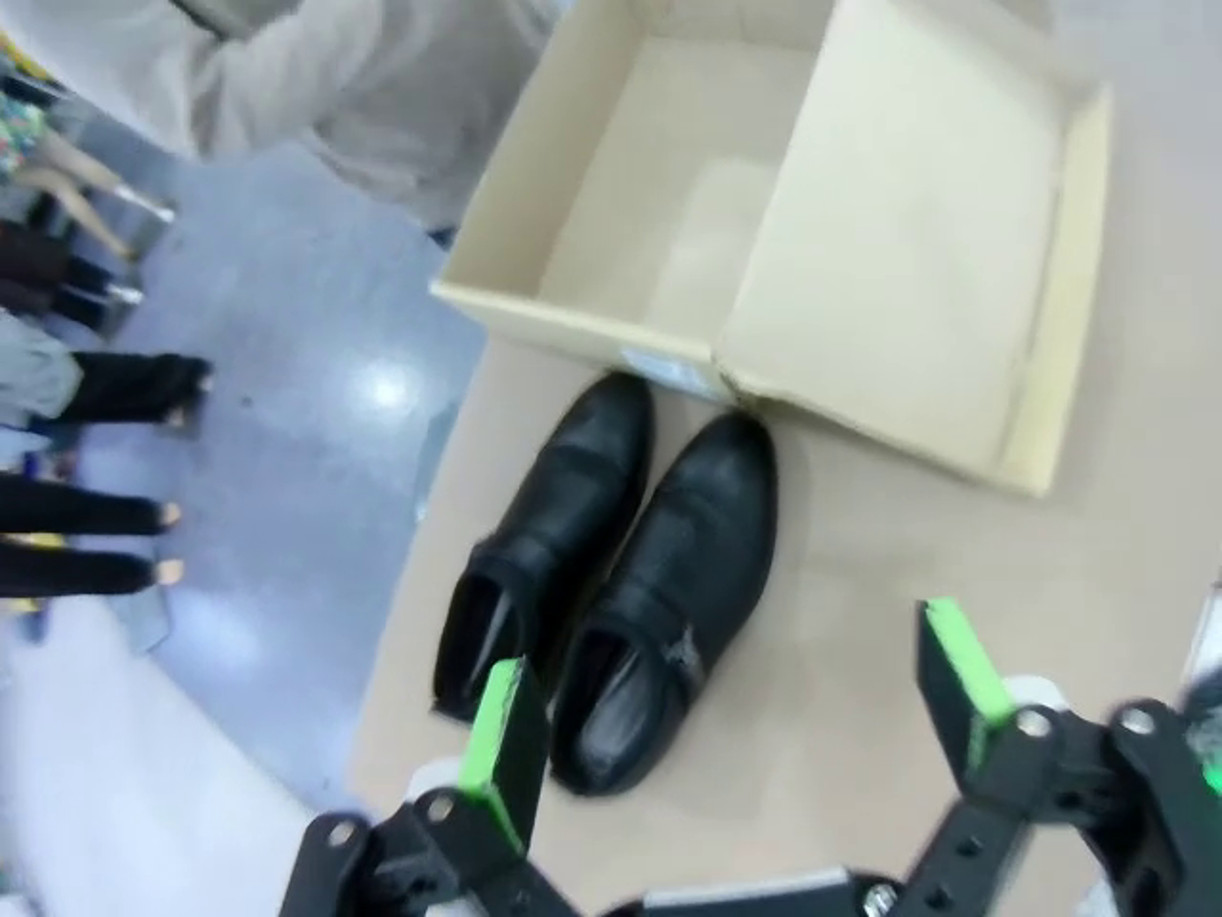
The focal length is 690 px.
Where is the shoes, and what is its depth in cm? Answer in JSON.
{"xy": [631, 575], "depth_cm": 41.3}
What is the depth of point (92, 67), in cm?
36.5
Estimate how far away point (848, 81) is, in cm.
37.4
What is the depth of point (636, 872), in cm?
46.0
